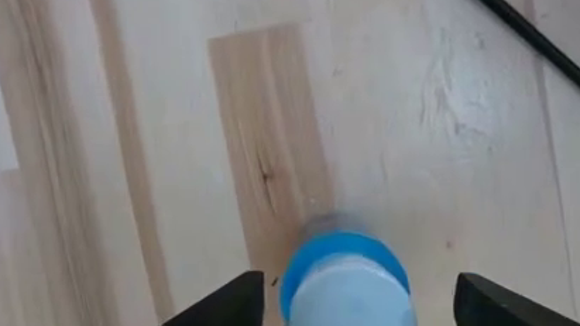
- distance from camera to the white cap at (353, 325)? Roughly is fine. Write numbers in words.
- Eleven centimetres
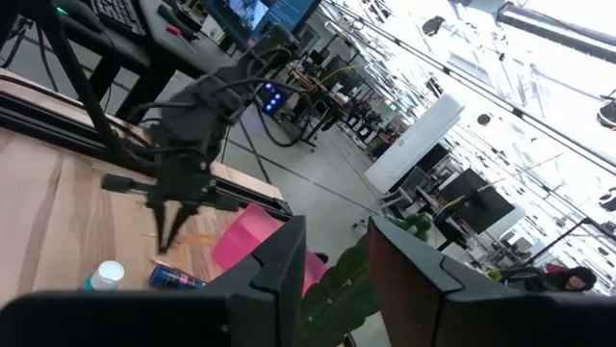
- distance from camera to the white cap at (108, 275)? Roughly is fine. Write numbers in words.
- Thirty-four centimetres
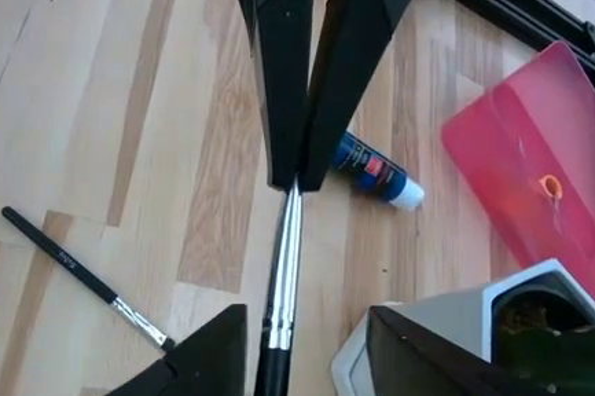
- distance from camera to the blue paint bottle at (381, 178)? Roughly is fine. Write numbers in words.
- Thirty-seven centimetres
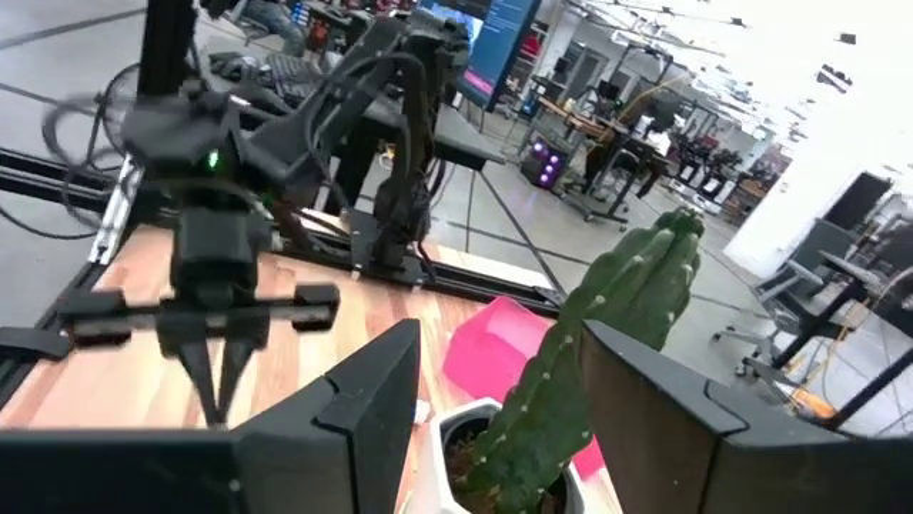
- distance from camera to the green cactus at (632, 294)? Roughly is fine. Write numbers in words.
- Twenty-eight centimetres
